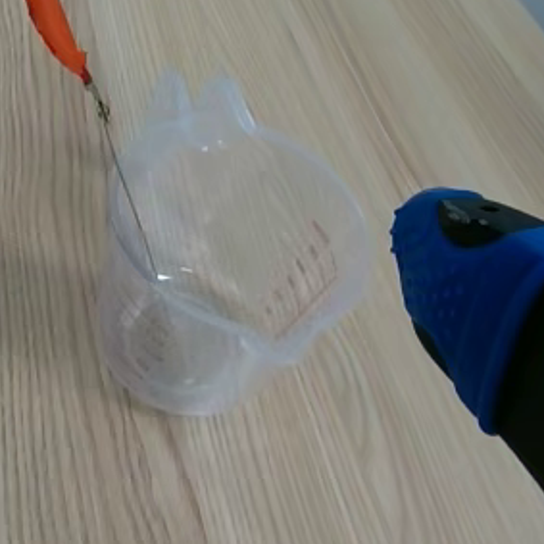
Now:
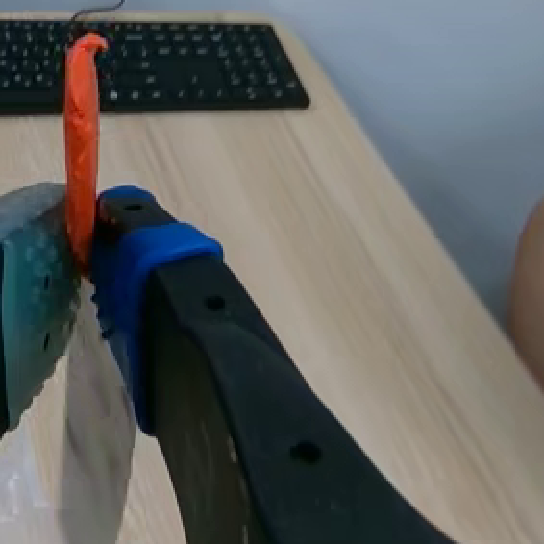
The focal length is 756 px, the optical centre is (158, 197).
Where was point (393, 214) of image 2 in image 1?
[536, 50]
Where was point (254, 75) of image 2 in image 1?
out of view
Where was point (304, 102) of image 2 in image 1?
out of view
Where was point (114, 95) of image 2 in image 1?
out of view
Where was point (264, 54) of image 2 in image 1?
out of view
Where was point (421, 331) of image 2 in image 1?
out of view
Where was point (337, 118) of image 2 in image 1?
out of view
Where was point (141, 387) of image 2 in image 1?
on the gripper
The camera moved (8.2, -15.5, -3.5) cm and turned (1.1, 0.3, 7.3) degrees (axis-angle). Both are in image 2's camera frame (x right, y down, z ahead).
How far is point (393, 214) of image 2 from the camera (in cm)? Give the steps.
Same point in image 1: (536, 50)
Lens distortion: small
Without the rotation = (536, 50) rotated by (-1.1, -0.3, -7.3) degrees = (509, 19)
Disparity in y = 19 − 214 = -195 px
Pixels from centre = 19 − 197 = -178 px
Depth = (focal length × move down − pixels from centre × move ahead) ÷ disparity = (756 × (-15.5) − (-178) × (-3.5)) ÷ (-195) = (-11718 − 623) ÷ (-195) = -12341 ÷ (-195) = 63.3 cm
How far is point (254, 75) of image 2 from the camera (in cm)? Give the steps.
Same point in image 1: out of view, so can't triangulate
Estimated depth ≈ 69.7 cm
